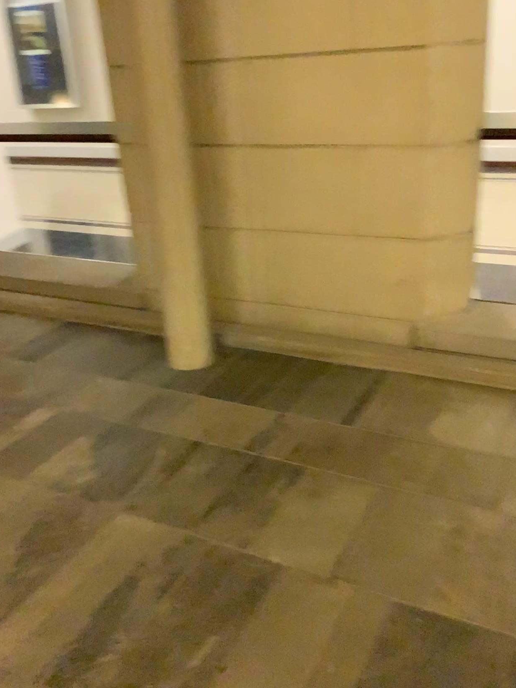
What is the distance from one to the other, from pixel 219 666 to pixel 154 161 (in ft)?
6.56

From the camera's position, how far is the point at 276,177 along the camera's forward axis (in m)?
3.19

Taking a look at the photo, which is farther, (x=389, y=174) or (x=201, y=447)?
(x=389, y=174)

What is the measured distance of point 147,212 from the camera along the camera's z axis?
3636 millimetres

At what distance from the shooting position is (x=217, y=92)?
10.3 feet

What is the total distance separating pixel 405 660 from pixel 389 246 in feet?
6.20

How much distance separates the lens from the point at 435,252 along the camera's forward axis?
2969 millimetres

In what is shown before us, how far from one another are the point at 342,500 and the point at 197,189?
1862 millimetres

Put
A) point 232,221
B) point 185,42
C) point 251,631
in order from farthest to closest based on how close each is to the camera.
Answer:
point 232,221, point 185,42, point 251,631

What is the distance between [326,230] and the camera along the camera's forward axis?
3168mm

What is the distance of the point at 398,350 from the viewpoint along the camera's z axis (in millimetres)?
3082

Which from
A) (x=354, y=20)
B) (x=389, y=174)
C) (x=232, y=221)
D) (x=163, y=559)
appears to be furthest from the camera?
(x=232, y=221)

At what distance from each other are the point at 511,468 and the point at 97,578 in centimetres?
137

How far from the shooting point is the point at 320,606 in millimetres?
1776

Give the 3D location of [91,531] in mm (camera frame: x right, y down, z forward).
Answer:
(-525, 591, 2113)

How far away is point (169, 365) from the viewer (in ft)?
10.3

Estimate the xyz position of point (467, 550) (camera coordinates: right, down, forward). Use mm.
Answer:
(596, 587, 1922)

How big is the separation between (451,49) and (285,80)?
2.39ft

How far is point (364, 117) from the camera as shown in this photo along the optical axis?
2861 millimetres

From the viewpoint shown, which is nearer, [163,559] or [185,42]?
[163,559]

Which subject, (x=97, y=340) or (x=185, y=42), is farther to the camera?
(x=97, y=340)

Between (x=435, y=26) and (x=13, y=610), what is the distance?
252 centimetres

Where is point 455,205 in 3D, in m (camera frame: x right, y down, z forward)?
(0.85, -0.60, 2.87)
